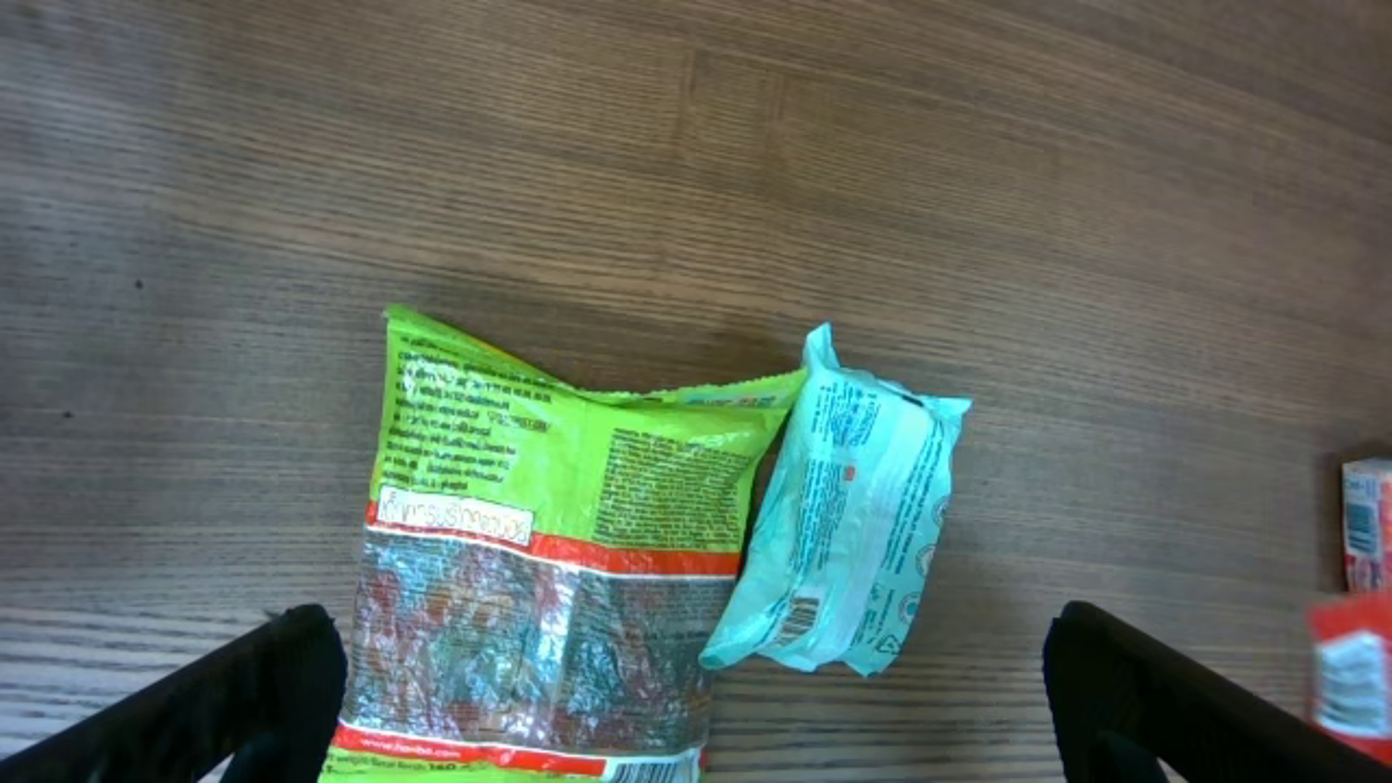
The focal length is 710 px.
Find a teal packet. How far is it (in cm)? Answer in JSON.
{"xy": [829, 590], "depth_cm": 24.8}
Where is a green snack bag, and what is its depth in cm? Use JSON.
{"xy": [557, 507], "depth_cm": 23.0}
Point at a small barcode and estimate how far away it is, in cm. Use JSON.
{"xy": [799, 620], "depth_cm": 24.6}
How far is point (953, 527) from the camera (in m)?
0.304
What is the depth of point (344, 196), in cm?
23.5
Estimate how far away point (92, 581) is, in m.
0.221
